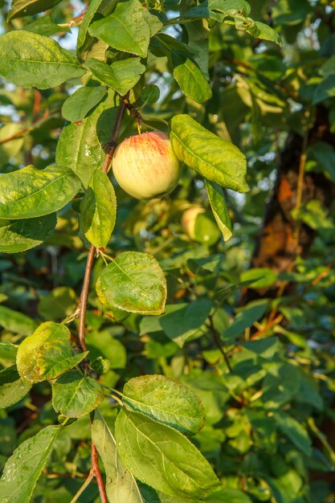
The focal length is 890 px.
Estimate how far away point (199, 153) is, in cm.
71.4
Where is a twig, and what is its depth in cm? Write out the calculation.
Pixel: (84, 300)
Opposite edges: (75, 500), (123, 98)
Apparent span = sqrt((123 - 75)^2 + (500 - 98)^2) = 405 px
Physical span ≈ 32.7 cm
Depth = focal length * physical span / apparent span = 890 * 32.7 / 405 = 71.9 cm
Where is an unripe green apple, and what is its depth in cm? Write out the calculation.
Pixel: (146, 165)
Opposite edges: (131, 136), (161, 196)
Apparent span = sqrt((161 - 131)^2 + (196 - 136)^2) = 67 px
Physical span ≈ 6.0 cm
Depth = focal length * physical span / apparent span = 890 * 6.0 / 67 = 79.7 cm
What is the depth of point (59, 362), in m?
0.673
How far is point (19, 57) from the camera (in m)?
0.737
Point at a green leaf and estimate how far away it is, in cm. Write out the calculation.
Pixel: (163, 457)
Opposite edges: (116, 423), (210, 492)
Apparent span = sqrt((210 - 116)^2 + (492 - 423)^2) = 117 px
Physical span ≈ 9.0 cm
Depth = focal length * physical span / apparent span = 890 * 9.0 / 117 = 68.5 cm
